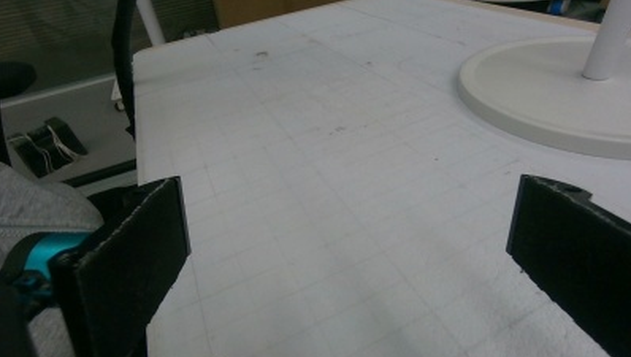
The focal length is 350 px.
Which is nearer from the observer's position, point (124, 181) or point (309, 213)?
point (309, 213)

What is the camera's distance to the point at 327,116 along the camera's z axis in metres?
0.31

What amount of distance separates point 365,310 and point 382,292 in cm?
1.2

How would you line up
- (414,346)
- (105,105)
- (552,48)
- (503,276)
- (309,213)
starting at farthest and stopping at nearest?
(105,105) > (552,48) > (309,213) > (503,276) > (414,346)

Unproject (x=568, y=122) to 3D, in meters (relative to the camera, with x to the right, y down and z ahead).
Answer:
(0.173, -0.038, 0.236)

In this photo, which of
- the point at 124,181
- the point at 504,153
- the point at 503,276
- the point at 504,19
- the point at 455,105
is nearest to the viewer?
the point at 503,276

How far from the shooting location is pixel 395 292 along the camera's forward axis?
0.16m

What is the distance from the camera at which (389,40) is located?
0.45m

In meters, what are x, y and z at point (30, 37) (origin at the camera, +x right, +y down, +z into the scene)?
(-1.936, -0.961, 2.289)

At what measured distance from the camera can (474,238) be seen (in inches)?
7.20

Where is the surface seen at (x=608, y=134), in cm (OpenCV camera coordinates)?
(18.7, -2.8, 22.1)

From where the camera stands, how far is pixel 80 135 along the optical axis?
183.8 centimetres

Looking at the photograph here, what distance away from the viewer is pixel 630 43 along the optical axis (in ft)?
1.08

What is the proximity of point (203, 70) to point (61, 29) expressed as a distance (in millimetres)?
2626

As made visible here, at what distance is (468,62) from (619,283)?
0.32 metres

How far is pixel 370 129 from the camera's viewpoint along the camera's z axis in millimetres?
282

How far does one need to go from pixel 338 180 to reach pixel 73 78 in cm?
300.2

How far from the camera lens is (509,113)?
0.832 ft

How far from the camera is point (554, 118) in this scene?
24.2 centimetres

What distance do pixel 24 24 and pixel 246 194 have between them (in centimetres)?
294.8

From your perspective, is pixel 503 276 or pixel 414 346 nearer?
pixel 414 346

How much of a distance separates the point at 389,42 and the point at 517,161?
0.28m
